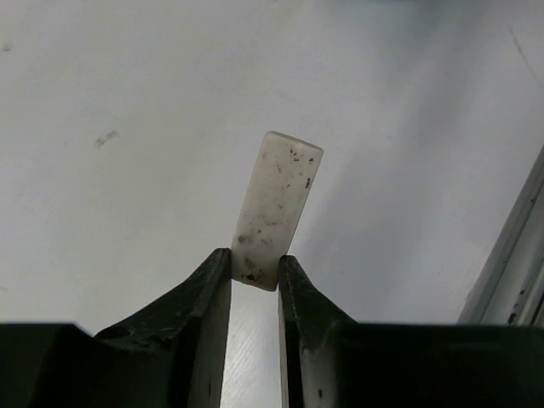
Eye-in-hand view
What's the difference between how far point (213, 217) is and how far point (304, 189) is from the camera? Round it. 0.25 meters
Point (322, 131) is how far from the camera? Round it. 0.41 meters
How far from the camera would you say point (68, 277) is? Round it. 0.37 meters
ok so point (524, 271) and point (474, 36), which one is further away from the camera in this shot point (474, 36)
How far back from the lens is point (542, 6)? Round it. 0.45 meters
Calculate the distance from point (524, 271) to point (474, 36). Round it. 0.26 meters
